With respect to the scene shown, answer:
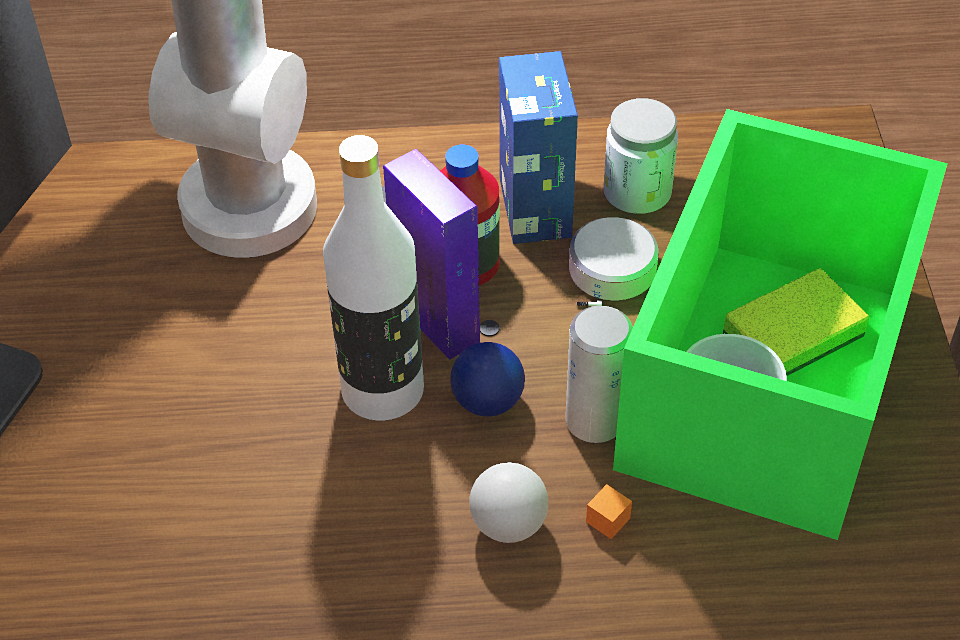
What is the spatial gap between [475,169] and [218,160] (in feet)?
0.817

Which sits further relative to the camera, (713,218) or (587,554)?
(713,218)

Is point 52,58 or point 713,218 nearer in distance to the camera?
point 713,218

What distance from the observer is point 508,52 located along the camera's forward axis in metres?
2.746

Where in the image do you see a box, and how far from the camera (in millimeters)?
(439, 249), 1337 millimeters

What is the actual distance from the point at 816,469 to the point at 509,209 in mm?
436

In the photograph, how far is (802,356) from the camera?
141.2 cm

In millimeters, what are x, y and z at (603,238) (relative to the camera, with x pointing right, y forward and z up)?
(119, 1494, 79)

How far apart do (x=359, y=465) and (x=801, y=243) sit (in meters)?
0.473

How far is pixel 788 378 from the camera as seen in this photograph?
1.422 m

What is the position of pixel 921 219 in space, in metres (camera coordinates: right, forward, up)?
(0.375, 1.319, 0.085)

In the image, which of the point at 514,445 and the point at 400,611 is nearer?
the point at 400,611

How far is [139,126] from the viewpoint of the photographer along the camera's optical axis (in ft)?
8.646

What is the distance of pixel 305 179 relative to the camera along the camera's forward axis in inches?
61.07

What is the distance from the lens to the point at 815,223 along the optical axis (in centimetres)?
145.4

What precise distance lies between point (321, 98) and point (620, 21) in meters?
0.563

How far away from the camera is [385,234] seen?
1.246 metres

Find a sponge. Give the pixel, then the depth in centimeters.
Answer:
(801, 320), 142.9 centimeters

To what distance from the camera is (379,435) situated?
139.0 cm
